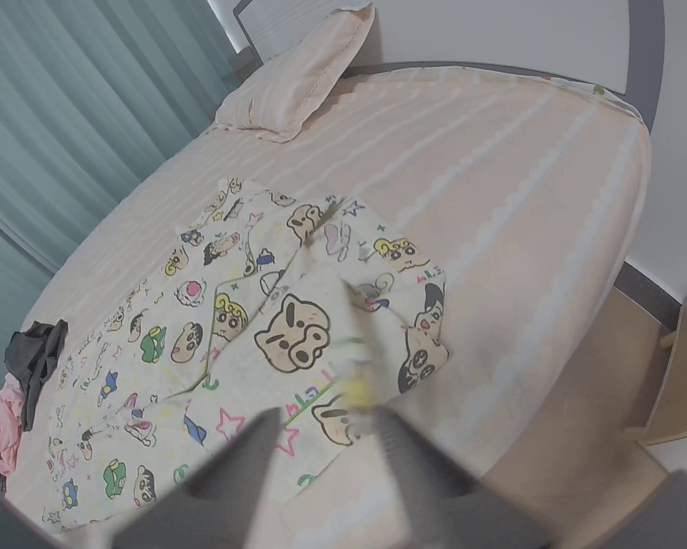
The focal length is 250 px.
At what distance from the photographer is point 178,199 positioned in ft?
1.70

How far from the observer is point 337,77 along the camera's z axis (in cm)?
50.6

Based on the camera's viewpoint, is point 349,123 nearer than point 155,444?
No

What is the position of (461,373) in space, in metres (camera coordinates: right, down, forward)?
(0.078, 0.064, 0.152)

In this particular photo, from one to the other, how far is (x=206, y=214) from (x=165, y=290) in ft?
0.50

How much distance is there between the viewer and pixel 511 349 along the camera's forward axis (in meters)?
0.15

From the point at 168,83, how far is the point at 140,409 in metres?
1.65

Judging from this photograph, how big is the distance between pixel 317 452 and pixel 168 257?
38.0 centimetres

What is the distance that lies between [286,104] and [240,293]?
1.544 feet

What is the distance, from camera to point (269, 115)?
514mm

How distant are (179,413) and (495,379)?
0.26m

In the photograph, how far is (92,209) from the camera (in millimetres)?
1022

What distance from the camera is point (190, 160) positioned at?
0.72 meters

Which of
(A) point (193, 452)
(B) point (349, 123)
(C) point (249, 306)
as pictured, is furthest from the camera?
(B) point (349, 123)

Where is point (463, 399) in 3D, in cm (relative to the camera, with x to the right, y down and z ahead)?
(7.7, 7.8, 14.3)

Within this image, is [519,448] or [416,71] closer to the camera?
[519,448]

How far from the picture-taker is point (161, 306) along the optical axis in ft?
0.93

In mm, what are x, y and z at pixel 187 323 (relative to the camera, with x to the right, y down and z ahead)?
(-175, 55, 250)

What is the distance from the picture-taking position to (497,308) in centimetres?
16.9

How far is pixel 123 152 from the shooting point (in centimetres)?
101.6

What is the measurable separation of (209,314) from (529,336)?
0.945ft

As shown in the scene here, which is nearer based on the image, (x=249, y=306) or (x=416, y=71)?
(x=249, y=306)

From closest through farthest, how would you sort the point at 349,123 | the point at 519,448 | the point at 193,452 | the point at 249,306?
1. the point at 519,448
2. the point at 193,452
3. the point at 249,306
4. the point at 349,123
